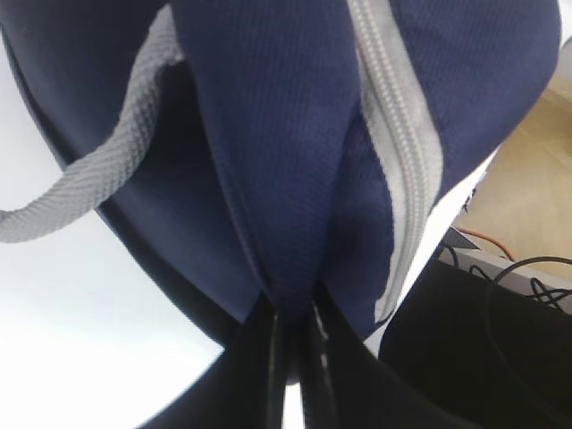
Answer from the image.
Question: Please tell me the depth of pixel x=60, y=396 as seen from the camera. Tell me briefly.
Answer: 295 mm.

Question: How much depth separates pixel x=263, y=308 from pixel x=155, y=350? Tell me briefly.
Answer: Close to 208 mm.

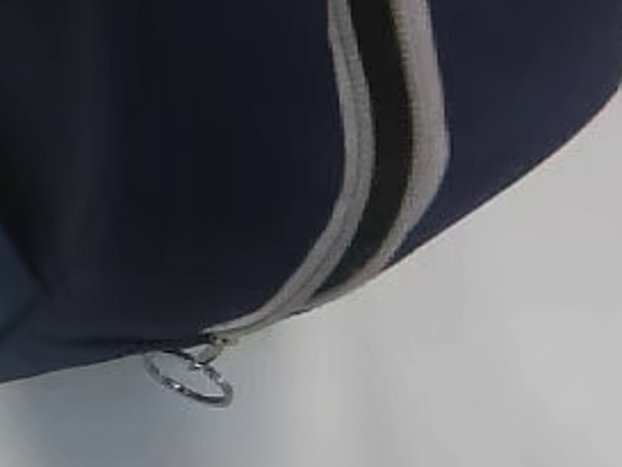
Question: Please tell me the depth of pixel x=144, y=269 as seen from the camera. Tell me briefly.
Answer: 235 mm.

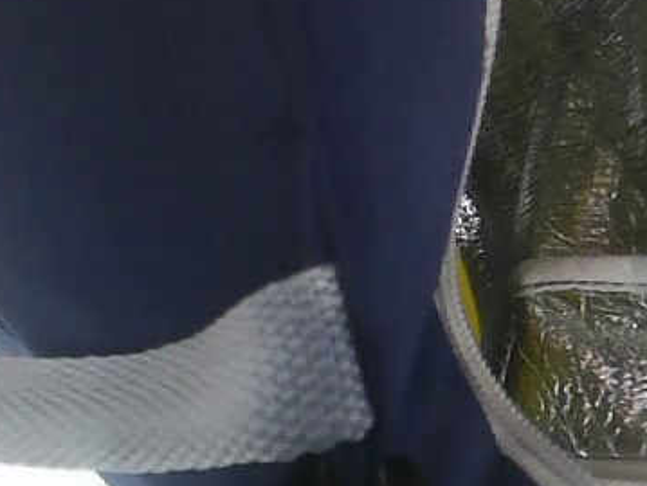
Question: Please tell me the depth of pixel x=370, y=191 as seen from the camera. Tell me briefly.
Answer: 111 mm.

